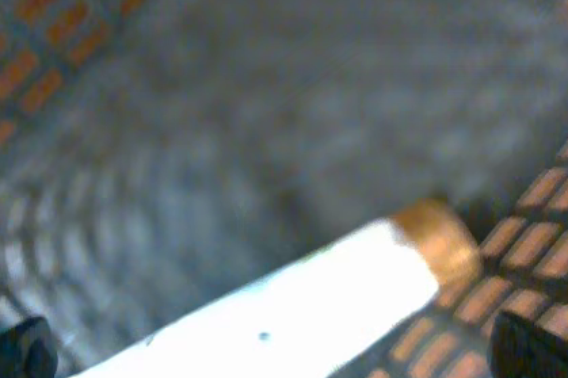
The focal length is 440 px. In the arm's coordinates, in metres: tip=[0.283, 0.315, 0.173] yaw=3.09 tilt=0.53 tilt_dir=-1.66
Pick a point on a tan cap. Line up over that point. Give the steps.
Tan cap: at (429, 221)
Where the gripper would land: (268, 263)
Offset right in the image: about 0.084 m
Offset up in the image: about 0.025 m
Image right, in the arm's axes = (cos(yaw), sin(yaw)) = (cos(3.09), sin(3.09)) = (-0.999, 0.052)
Image up, in the arm's axes = (-sin(yaw), cos(yaw)) = (-0.052, -0.999)
Move = offset right * image right + offset up * image up = 0.084 * (-0.999, 0.052) + 0.025 * (-0.052, -0.999) = (-0.085, -0.021) m
Target = tip + move = (0.283, 0.315) + (-0.085, -0.021) = (0.198, 0.294) m
Distance to move = sqrt((-0.085)^2 + (-0.021)^2) = 0.088 m
Already lined up (within 0.02 m)? 0.088 >= 0.02, so no
